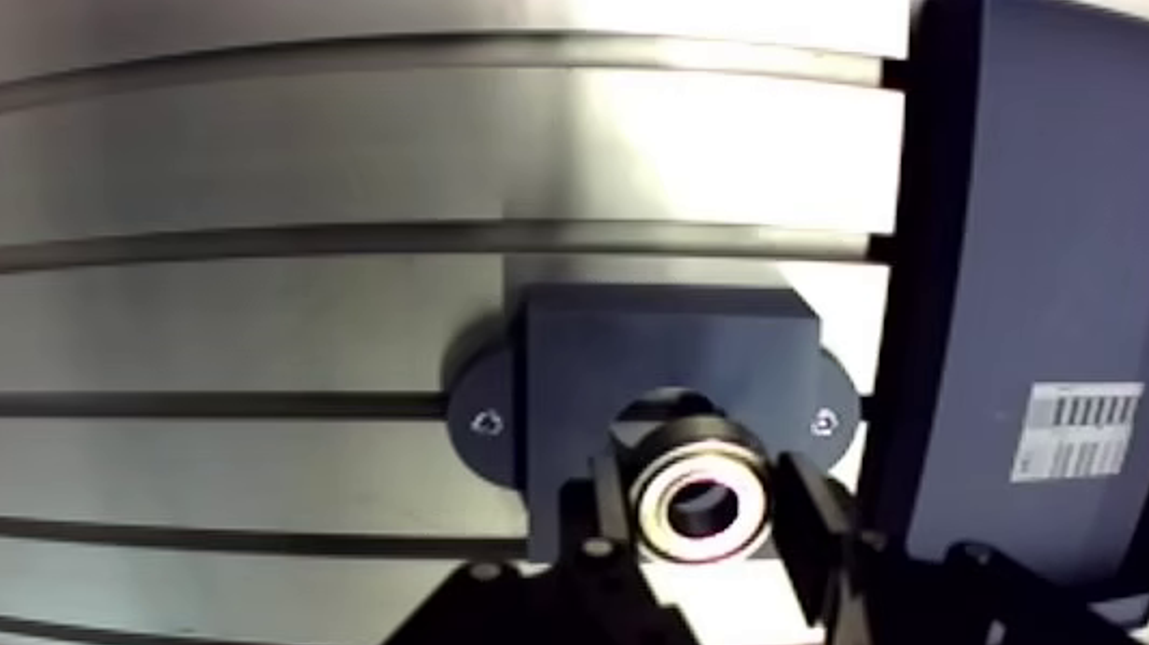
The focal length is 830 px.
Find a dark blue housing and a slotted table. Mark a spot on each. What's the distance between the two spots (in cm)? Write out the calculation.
Dark blue housing: at (619, 348), depth ~ 20.3 cm
Slotted table: at (186, 294), depth ~ 21.9 cm
Gap in the image plane ~ 12.3 cm
Depth gap = 21.9 - 20.3 = 1.6 cm
Straight-line distance = sqrt(gap in the image plane**2 + depth gap**2) = sqrt(12.3**2 + 1.6**2) = 12.4 cm
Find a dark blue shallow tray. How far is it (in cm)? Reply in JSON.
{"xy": [1081, 251], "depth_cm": 21.2}
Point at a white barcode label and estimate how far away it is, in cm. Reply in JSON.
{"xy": [1081, 430], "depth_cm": 23.9}
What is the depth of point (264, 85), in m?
0.195
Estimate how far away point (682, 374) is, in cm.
20.7
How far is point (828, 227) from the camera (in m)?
0.215
